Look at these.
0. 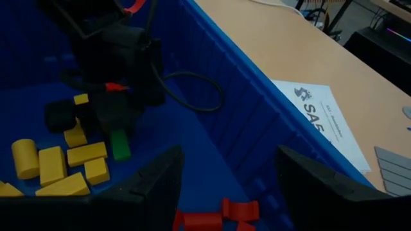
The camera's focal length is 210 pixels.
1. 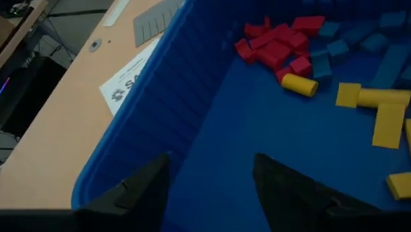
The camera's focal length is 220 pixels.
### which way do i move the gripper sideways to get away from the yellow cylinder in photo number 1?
left

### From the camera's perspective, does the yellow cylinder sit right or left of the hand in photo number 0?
left

